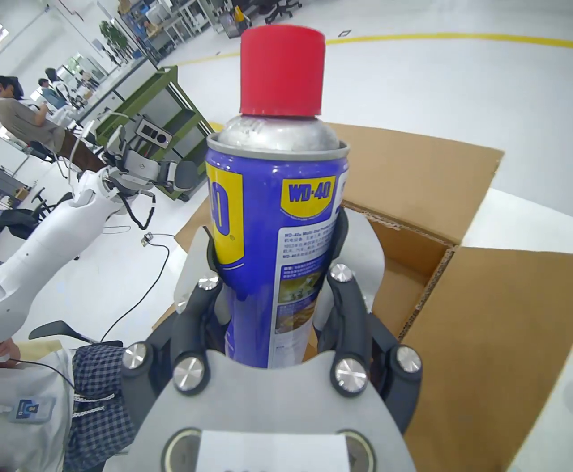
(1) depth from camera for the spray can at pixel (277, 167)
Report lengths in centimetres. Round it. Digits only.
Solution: 7
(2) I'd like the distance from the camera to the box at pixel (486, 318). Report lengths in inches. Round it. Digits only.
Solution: 6
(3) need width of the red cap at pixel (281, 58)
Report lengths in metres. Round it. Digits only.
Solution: 0.03
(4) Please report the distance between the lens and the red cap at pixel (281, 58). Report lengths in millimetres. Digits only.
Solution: 65
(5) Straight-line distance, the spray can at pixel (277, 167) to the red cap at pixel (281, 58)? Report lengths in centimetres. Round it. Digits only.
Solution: 3
